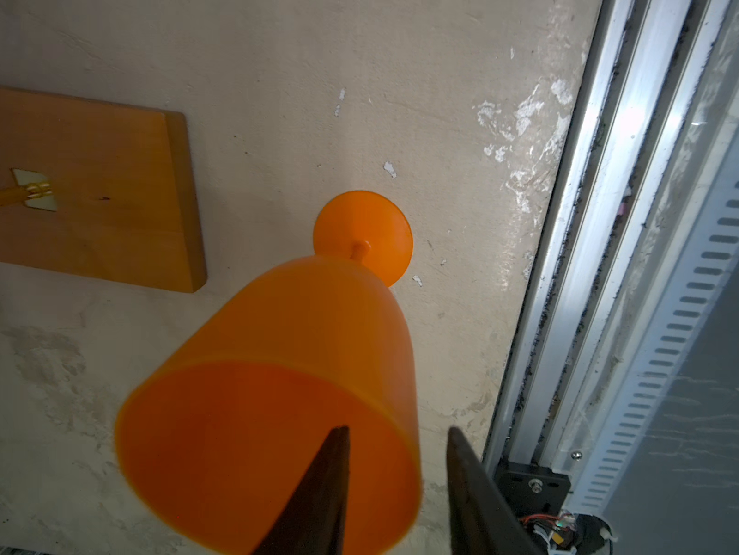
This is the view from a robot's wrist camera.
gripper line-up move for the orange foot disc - 2.1 cm to the left; 1.1 cm up
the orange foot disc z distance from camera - 22.6 cm
